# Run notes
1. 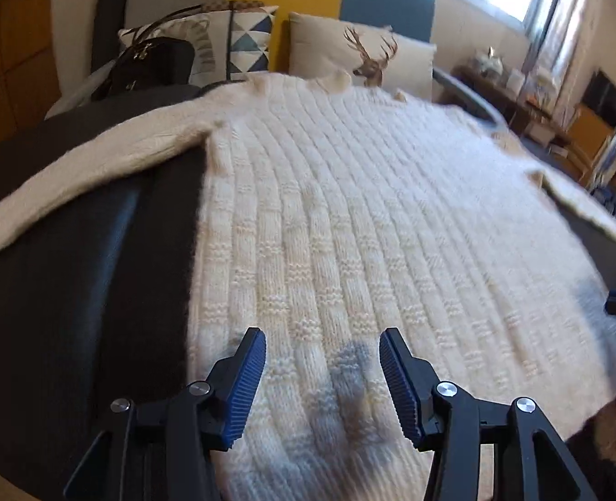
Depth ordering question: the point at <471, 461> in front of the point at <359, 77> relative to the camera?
Yes

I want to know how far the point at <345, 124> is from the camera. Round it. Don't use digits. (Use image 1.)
Twelve inches

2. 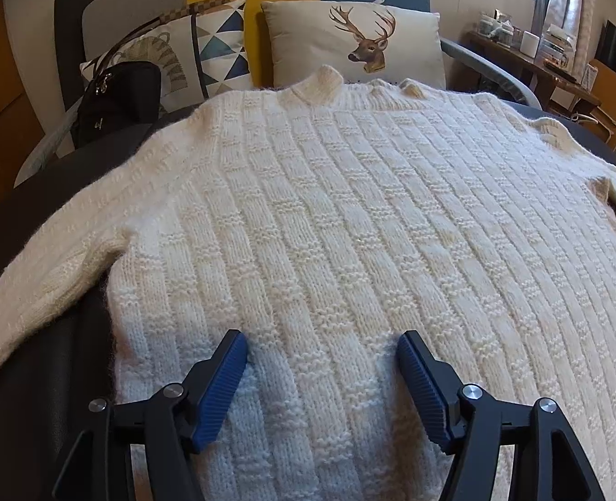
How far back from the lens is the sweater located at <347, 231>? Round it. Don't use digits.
Six inches

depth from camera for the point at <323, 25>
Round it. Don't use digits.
Twenty-one inches

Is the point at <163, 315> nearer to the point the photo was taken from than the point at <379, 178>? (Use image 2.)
Yes

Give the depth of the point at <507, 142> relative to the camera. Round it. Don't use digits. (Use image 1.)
Fifteen inches

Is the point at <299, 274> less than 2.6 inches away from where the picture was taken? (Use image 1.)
No

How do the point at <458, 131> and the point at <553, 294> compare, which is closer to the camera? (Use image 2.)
The point at <553, 294>

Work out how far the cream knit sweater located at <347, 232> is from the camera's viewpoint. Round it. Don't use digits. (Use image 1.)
Seven inches

